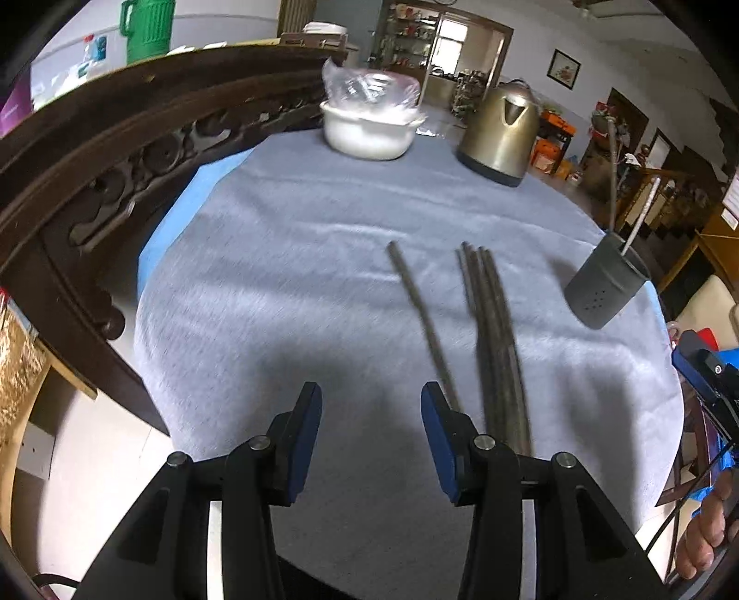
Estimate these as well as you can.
Say the depth of the spot at pixel [198, 432]. (Unit: millimeters) 147
Say the depth of the spot at pixel [384, 220]. (Unit: millimeters) 311
Say the depth of the spot at pixel [334, 109]. (Unit: millimeters) 360
